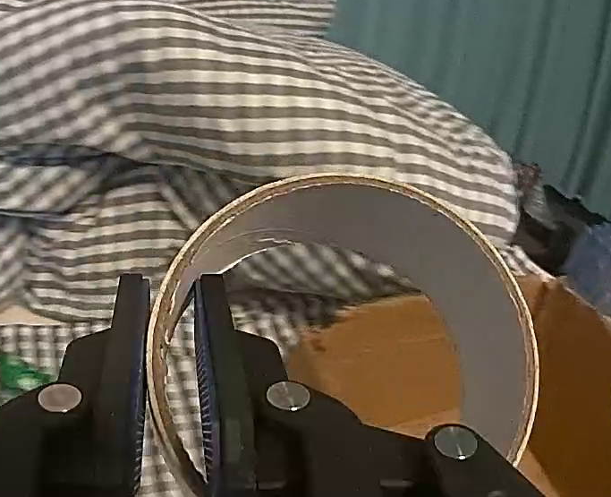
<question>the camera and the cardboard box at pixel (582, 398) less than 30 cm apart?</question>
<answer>No</answer>
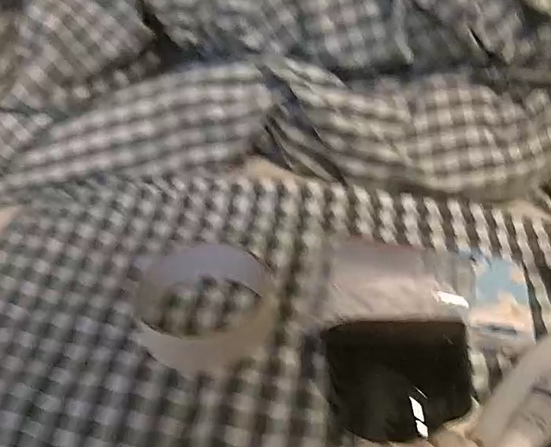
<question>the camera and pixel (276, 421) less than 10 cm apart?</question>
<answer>No</answer>
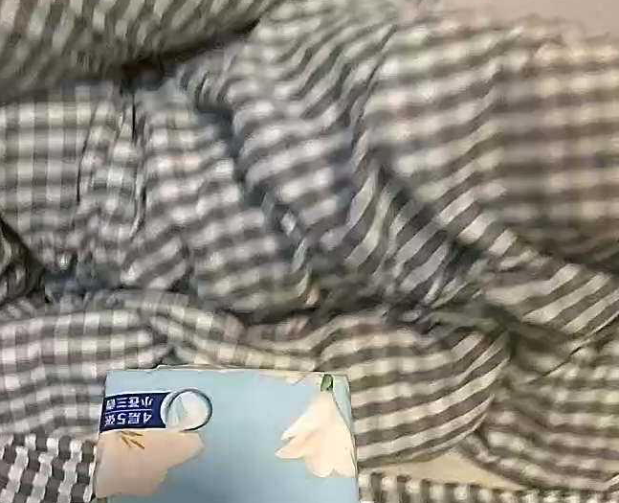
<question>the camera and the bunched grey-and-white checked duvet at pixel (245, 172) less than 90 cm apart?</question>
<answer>Yes</answer>
